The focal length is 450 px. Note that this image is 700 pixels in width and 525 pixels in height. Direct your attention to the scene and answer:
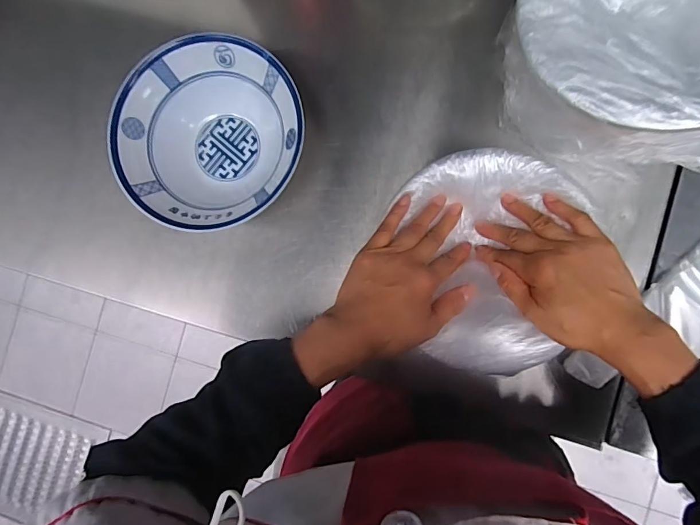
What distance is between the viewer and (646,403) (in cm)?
34.4

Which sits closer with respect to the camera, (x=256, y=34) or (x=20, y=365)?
(x=256, y=34)

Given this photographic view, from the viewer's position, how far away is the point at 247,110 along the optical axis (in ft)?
1.655

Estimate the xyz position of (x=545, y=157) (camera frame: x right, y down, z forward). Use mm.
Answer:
(212, -114, 483)

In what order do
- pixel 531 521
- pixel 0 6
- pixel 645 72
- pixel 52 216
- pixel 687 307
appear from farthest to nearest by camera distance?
pixel 0 6, pixel 52 216, pixel 687 307, pixel 645 72, pixel 531 521

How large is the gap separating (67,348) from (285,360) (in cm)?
143.5

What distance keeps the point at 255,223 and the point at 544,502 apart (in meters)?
0.409

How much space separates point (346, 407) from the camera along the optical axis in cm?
54.1

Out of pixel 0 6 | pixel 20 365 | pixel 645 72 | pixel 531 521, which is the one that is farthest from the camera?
pixel 20 365

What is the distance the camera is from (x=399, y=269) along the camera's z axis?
40.3 centimetres

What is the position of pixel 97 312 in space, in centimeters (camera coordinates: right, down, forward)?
(-83.8, 16.5, 148.4)

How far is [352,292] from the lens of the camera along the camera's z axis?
0.397 m

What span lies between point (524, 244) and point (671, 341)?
0.136 m

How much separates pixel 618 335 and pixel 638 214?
0.188 m

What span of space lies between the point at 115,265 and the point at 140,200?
4.84 inches

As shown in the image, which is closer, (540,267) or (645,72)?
(645,72)

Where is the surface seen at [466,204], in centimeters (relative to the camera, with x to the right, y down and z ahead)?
(11.9, -5.9, 45.6)

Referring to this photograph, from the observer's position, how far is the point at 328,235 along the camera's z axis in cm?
53.5

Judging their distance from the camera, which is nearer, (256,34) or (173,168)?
(173,168)

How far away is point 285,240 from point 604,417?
0.399 meters

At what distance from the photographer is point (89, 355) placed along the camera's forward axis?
147.3cm

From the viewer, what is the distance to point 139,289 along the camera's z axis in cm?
54.5

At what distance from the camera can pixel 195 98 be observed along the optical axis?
50.6 centimetres
